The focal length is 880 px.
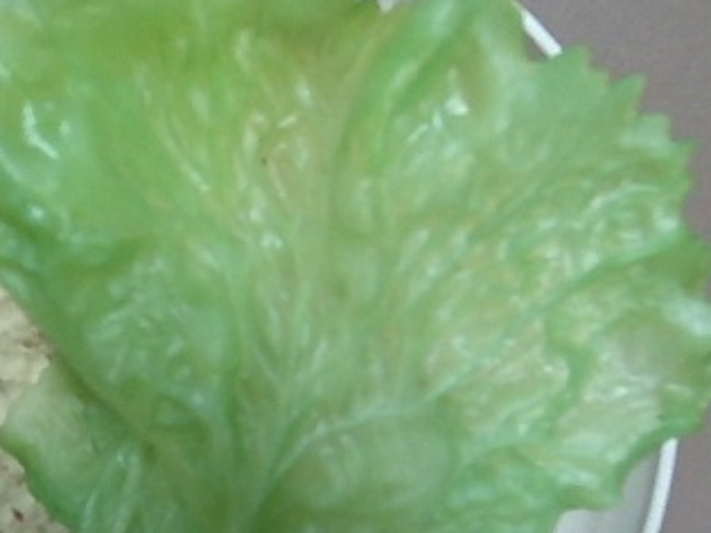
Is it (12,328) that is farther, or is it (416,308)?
(12,328)

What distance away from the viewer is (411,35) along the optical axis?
0.355 ft

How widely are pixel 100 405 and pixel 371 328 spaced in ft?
0.135

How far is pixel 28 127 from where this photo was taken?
10.9 cm

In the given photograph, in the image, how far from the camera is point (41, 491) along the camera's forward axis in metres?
0.128

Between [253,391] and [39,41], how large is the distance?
0.054 metres

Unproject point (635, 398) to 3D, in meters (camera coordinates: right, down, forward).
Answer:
(0.042, 0.020, 0.134)

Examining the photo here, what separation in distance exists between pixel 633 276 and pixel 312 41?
0.186 feet

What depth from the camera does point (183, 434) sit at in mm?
119

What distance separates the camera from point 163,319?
11.3cm

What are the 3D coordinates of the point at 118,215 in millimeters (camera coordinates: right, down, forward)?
(-30, -6, 109)

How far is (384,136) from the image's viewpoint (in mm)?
112

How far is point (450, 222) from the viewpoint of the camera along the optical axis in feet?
0.383

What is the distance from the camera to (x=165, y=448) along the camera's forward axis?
121 millimetres

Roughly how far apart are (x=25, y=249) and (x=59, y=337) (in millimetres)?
13

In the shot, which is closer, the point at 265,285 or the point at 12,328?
the point at 265,285

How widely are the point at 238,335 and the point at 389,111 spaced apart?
0.035 metres

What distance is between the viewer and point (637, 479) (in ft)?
0.585

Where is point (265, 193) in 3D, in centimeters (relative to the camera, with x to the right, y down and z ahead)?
(-1.2, -0.9, 11.2)
